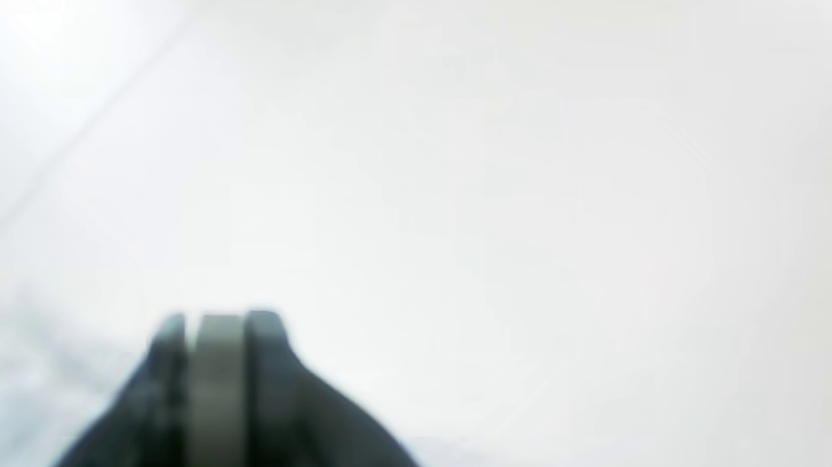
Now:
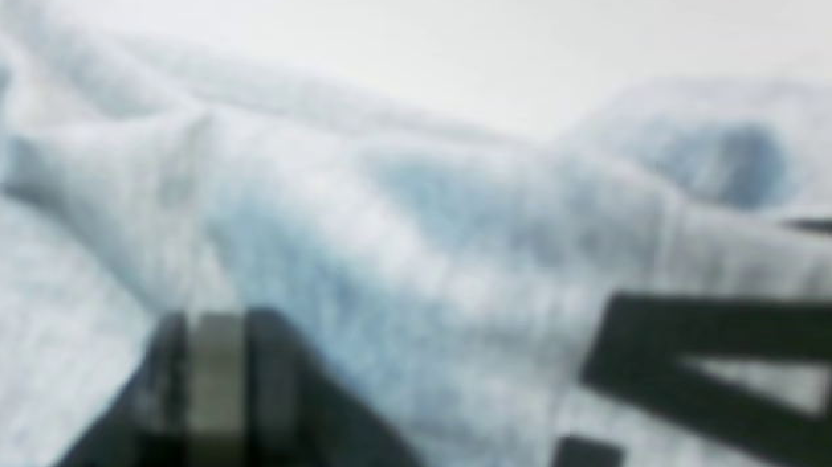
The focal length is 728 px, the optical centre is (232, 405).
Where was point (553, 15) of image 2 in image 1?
[361, 384]
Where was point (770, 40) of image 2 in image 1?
[472, 423]
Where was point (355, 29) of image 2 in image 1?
hidden
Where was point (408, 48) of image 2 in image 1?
hidden
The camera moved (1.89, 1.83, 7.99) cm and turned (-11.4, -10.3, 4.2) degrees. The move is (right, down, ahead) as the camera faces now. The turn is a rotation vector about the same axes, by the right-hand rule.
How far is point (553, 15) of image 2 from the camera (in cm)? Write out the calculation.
In image 1: (361, 384)
Lens distortion: small
With the camera's turn undone = (361, 384) rotated by (11.4, 10.3, -4.2) degrees = (500, 216)
Parallax in y = 216 - 15 = 201 px
Pixels from centre = 216 - 405 = -189 px
Depth = (focal length * move down - pixels from centre * move ahead) / parallax = (728 * 1.83 - (-189) * 7.99) / 201 = (1332.24 - (-1510.11)) / 201 = 2842.35 / 201 = 14.1 cm
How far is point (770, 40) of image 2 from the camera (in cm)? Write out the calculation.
In image 1: (472, 423)
Lens distortion: small
With the camera's turn undone = (472, 423) rotated by (11.4, 10.3, -4.2) degrees = (630, 247)
Parallax in y = 247 - 40 = 207 px
Pixels from centre = 247 - 405 = -158 px
Depth = (focal length * move down - pixels from centre * move ahead) / parallax = (728 * 1.83 - (-158) * 7.99) / 207 = (1332.24 - (-1262.42)) / 207 = 2594.66 / 207 = 12.5 cm
